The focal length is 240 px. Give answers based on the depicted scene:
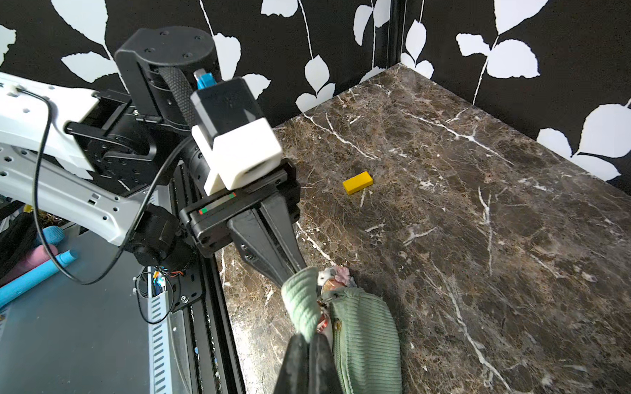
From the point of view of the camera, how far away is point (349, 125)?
0.66 metres

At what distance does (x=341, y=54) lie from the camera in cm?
71.3

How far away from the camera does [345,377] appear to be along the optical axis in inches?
11.40

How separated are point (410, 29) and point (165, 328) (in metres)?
0.91

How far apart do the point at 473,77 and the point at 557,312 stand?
48.5 centimetres

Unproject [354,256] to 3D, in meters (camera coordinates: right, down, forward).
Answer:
(0.073, 0.104, 0.445)

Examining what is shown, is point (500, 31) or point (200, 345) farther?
point (500, 31)

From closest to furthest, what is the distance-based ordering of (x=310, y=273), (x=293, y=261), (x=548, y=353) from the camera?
(x=310, y=273)
(x=293, y=261)
(x=548, y=353)

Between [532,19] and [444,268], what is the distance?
0.44 m

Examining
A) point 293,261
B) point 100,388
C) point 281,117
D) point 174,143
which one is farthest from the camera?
point 281,117

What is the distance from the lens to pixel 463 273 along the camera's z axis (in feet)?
1.30

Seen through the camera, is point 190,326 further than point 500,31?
No

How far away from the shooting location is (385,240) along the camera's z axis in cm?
45.2

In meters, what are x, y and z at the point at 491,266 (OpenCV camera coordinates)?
(0.286, 0.106, 0.396)

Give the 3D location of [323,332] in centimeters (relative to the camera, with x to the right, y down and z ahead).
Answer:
(1.0, 16.3, 30.1)

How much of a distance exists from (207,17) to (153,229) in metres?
0.44

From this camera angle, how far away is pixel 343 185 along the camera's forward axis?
537 mm

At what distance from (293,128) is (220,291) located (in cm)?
44.2

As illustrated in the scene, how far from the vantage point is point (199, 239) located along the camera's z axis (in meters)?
0.16

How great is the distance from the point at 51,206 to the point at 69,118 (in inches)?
7.24

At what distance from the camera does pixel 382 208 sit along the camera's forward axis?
491mm

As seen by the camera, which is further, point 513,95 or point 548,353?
point 513,95

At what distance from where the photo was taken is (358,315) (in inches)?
12.42
